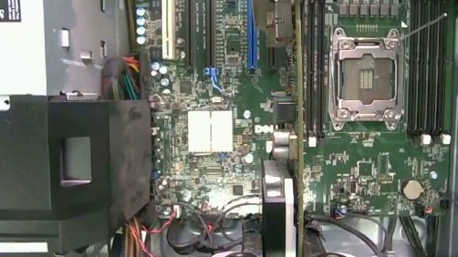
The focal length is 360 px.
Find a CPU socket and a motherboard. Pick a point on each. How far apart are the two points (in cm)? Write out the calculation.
CPU socket: pixel (366, 74), depth ≈ 36.3 cm
Motherboard: pixel (378, 10), depth ≈ 35.9 cm
Offset across the image ≈ 6.5 cm
Depth offset = 36.3 - 35.9 = 0.4 cm
Straight-line distance = sqrt(offset across the image^2 + depth offset^2) = sqrt(6.5^2 + 0.4^2) = 6.5 cm
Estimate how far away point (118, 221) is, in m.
0.270
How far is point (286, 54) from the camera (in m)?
0.359
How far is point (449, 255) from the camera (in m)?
0.372
